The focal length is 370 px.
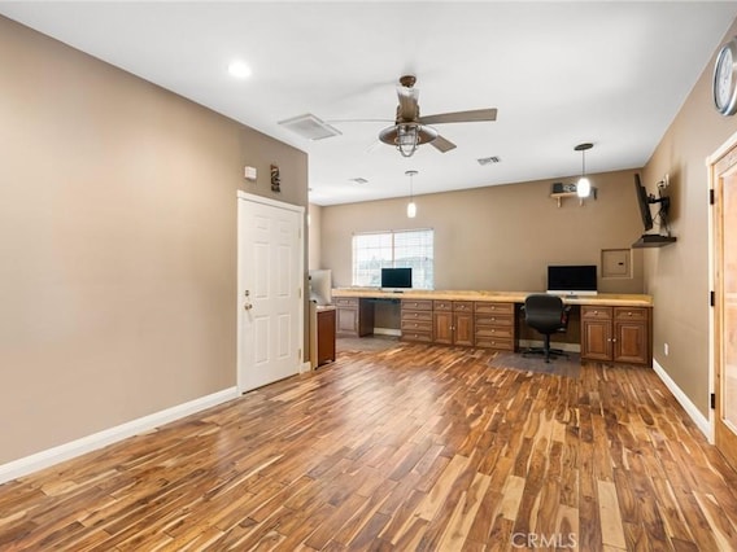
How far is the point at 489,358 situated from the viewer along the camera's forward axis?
5550 mm

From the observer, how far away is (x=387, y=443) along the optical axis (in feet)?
9.17

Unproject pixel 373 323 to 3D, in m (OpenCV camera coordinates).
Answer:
(0.09, 0.99, 7.88)

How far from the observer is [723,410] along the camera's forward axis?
2639 millimetres

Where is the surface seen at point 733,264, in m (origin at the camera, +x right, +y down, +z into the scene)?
(2.43, -0.07, 2.53)

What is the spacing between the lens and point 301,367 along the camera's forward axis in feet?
15.6

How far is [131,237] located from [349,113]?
2283 millimetres

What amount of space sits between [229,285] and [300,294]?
1147mm

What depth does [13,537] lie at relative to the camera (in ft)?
5.89

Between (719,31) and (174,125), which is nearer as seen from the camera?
(719,31)

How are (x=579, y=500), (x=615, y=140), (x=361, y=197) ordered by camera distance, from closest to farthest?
(x=579, y=500) → (x=615, y=140) → (x=361, y=197)

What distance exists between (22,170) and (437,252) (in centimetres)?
614

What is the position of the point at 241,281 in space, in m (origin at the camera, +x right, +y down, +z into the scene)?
(-1.34, 0.06, 3.93)

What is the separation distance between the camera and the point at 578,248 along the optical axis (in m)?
6.17

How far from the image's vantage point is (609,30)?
2501 millimetres

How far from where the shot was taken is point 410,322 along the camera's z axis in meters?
6.83

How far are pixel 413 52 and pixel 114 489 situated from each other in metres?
3.46

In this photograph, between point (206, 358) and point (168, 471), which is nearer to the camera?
point (168, 471)

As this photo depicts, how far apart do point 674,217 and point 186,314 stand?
4.84 meters

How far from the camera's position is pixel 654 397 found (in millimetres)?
3829

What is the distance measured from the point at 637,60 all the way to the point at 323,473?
12.3 feet

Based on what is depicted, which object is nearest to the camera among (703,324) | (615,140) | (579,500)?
(579,500)

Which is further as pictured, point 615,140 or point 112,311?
point 615,140
